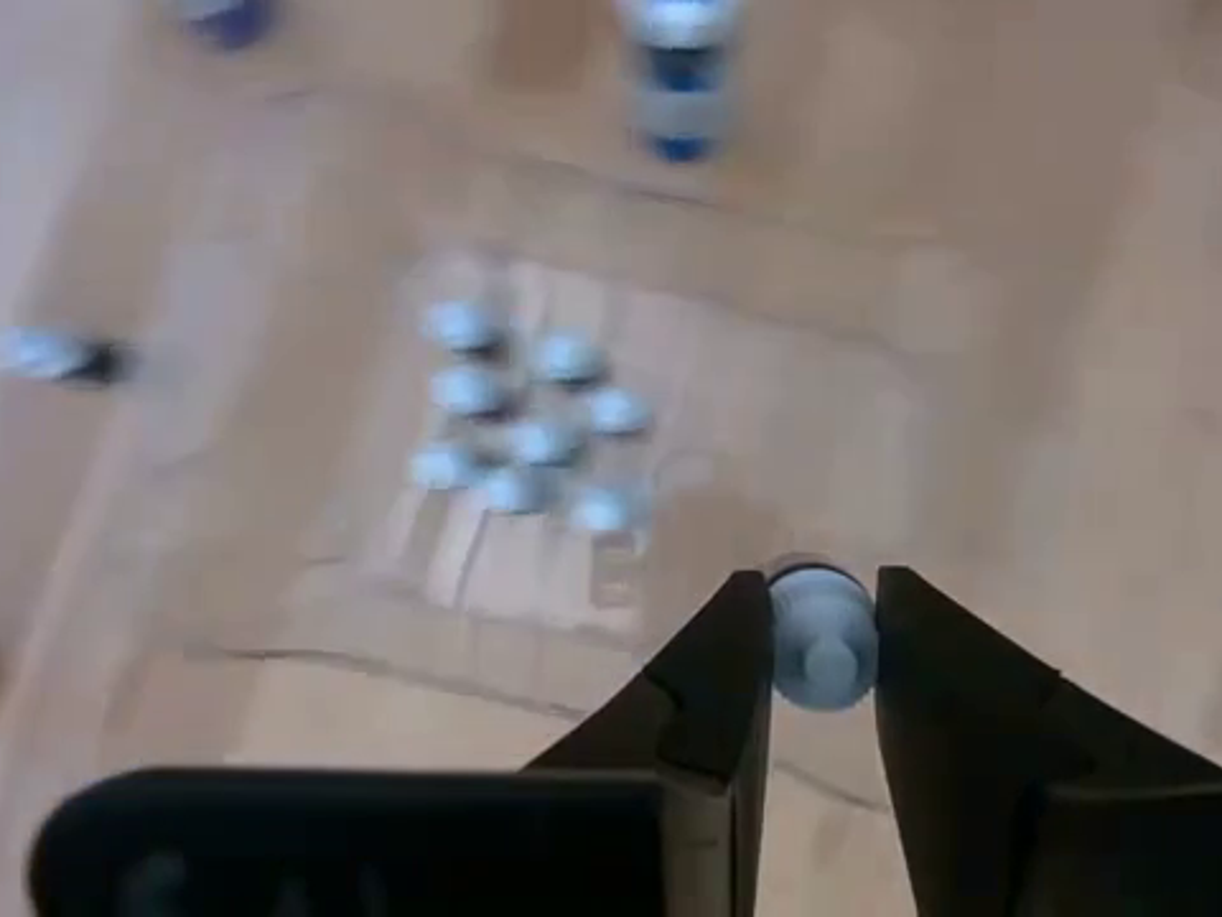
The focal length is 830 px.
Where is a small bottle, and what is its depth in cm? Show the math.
Location: (821, 632)
Opposite edges: (820, 565), (827, 712)
Size in pixels = sqrt((827 - 820)^2 + (712 - 565)^2) = 147 px
True size: about 1.7 cm
Distance = focal length * true size / size in pixels = 830 * 1.7 / 147 = 9.6 cm
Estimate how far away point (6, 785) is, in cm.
31.2
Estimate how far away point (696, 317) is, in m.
0.343
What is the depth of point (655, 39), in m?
0.268
